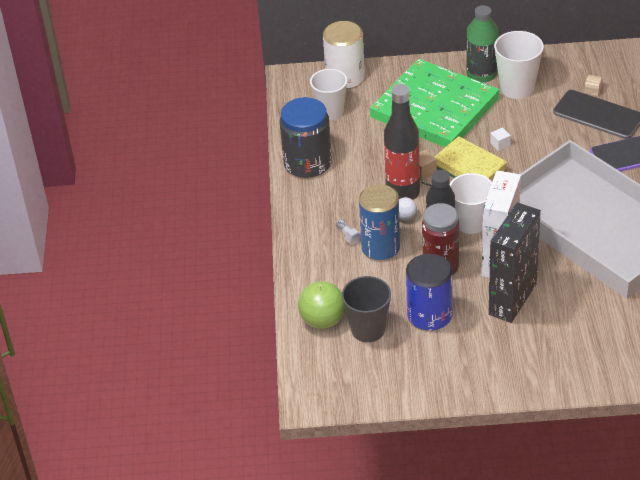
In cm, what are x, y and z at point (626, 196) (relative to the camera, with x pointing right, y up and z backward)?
(53.1, 7.5, -281.2)

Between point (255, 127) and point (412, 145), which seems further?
point (255, 127)

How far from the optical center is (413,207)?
2.780 metres

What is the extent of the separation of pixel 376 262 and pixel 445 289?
0.207m

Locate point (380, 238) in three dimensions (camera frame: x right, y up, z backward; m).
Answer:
(0.101, 0.002, -2.697)

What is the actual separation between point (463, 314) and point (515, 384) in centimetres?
16.7

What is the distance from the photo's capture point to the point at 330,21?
3.268 meters

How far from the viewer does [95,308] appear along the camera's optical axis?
387.2 centimetres

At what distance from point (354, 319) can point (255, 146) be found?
68.24 inches

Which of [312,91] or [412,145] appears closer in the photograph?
[412,145]

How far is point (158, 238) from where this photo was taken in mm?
4028

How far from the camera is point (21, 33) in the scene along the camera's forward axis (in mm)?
3830

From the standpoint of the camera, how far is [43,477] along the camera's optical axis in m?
3.527

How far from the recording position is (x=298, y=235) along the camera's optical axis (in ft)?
9.165

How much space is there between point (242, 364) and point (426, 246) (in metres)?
1.154

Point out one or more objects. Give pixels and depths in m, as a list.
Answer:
- can [379,222]: 2.670 m

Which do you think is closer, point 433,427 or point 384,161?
point 433,427

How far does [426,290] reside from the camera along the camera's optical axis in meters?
2.551
